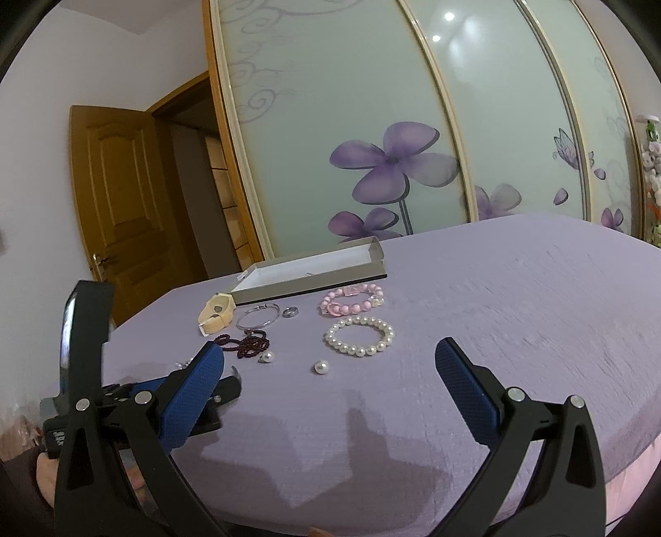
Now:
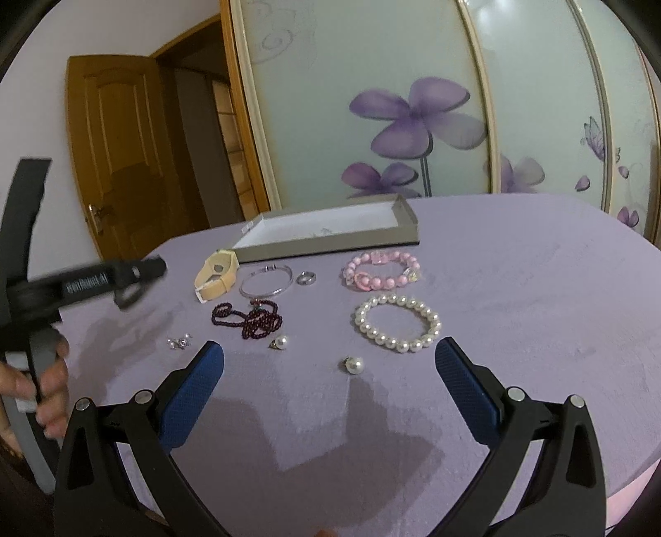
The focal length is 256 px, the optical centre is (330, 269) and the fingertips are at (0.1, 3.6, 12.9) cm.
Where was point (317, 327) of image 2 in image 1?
[296, 345]
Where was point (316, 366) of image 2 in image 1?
[293, 371]
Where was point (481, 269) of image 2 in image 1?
[443, 287]
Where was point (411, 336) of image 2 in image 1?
[369, 344]
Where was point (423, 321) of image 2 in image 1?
[380, 333]
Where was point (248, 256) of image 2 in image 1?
[243, 298]
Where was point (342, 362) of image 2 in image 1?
[312, 366]
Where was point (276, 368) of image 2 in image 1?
[262, 375]
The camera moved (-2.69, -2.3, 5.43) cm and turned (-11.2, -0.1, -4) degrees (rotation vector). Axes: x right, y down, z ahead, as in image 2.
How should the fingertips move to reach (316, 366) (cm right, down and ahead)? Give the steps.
Same point in image 1: (293, 371)
Lens distortion: small
With the camera's turn undone = (293, 371) rotated by (11.2, 0.1, 4) degrees = (290, 314)
Disparity in y = 314 − 366 = -52 px
Pixels from centre = 314 − 269 = 45 px
Depth = (focal length × move down − pixels from centre × move ahead) / disparity = (256 × (-2.3) − 45 × 5.43) / (-52) = (-588.8 − 244.35) / (-52) = -833.15 / (-52) = 16.0 cm
Right of the camera ≈ -0.9 cm
Down from the camera ≈ 6.4 cm
Offset = (right, down, depth) − fingertips = (-0.9, 6.4, 16.0) − (0.1, 3.6, 12.9) = (-1.0, 2.8, 3.1) cm
Would closing now pinch that exact spot? no
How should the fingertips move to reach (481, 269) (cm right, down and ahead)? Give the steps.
Same point in image 1: (443, 287)
Lens distortion: too large to triangulate
Estimated depth ≈ 23.1 cm
Right of the camera ≈ 15.6 cm
Down from the camera ≈ 0.0 cm
Offset = (right, down, depth) − fingertips = (15.6, 0.0, 23.1) − (0.1, 3.6, 12.9) = (15.5, -3.6, 10.2) cm
Would closing now pinch that exact spot? no
